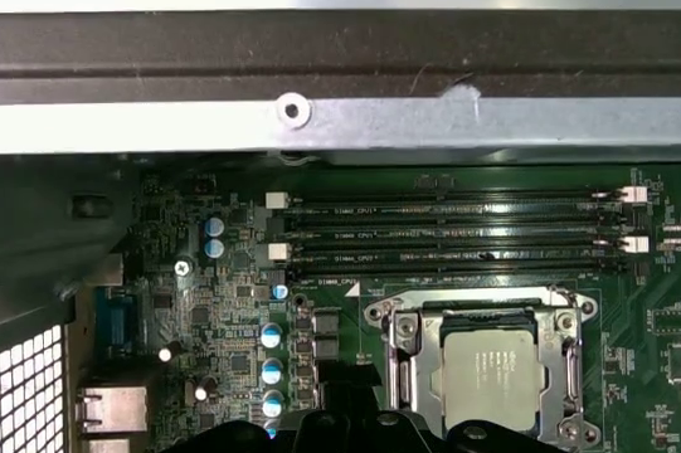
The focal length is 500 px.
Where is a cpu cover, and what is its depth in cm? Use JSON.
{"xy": [413, 369], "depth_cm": 20.8}
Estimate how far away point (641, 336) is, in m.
0.219
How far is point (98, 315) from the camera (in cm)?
19.9
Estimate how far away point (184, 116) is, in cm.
6.6
